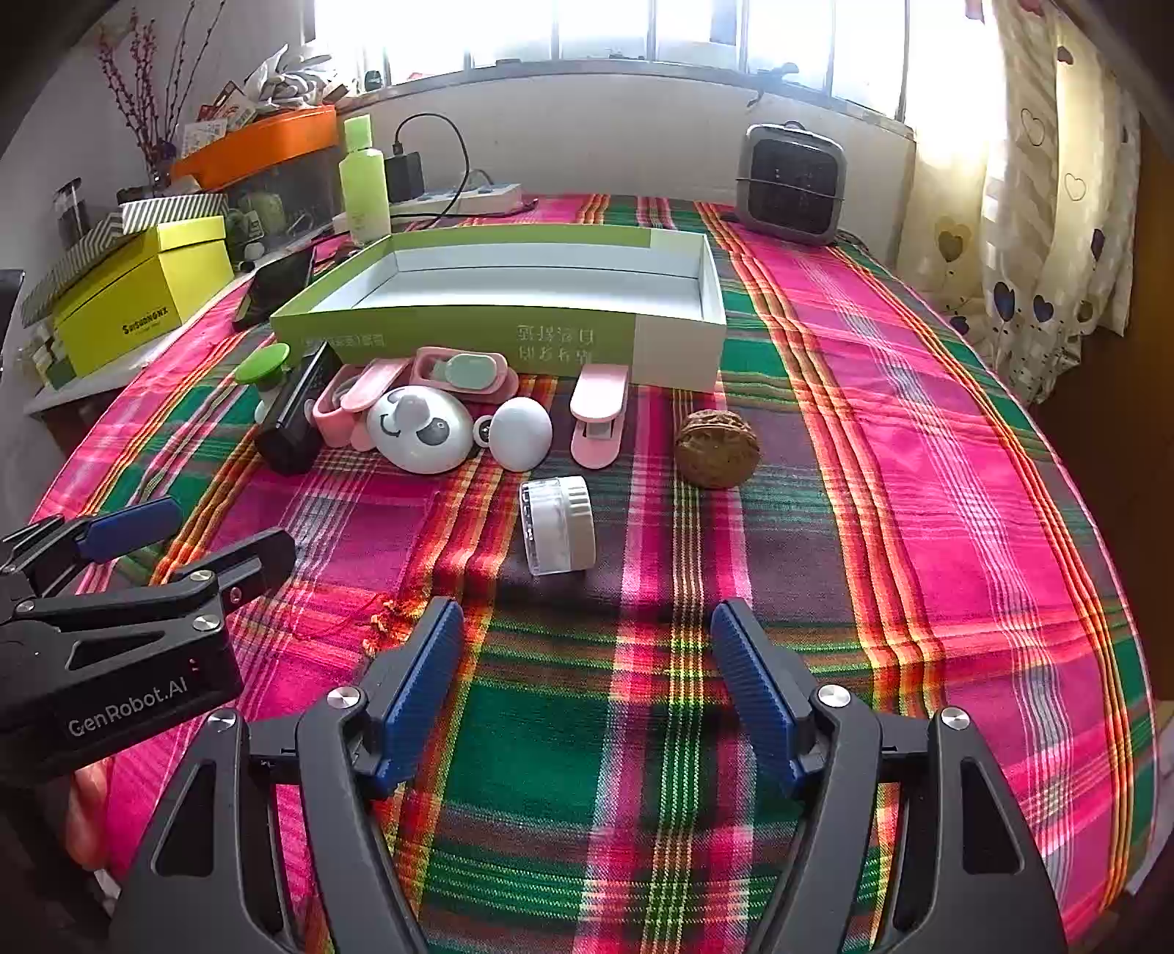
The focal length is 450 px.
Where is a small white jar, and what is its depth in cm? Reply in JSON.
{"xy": [556, 508], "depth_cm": 12.1}
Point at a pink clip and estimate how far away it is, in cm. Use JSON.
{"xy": [601, 392], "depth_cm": 16.0}
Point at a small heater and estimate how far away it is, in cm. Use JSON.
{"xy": [792, 173], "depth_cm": 35.0}
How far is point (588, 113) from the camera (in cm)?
49.8
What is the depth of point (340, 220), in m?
0.46
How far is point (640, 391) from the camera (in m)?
0.20
